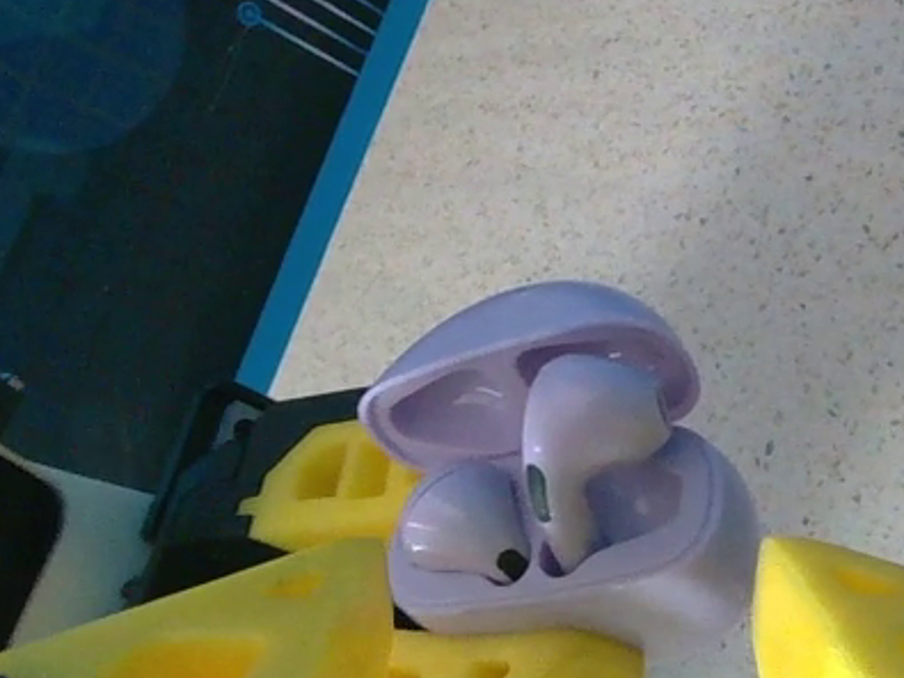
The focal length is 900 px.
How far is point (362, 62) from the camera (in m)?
0.727
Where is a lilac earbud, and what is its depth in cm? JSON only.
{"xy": [596, 413], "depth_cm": 10.1}
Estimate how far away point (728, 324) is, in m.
0.355
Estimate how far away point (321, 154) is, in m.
0.713
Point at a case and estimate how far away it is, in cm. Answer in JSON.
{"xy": [669, 585], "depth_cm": 10.2}
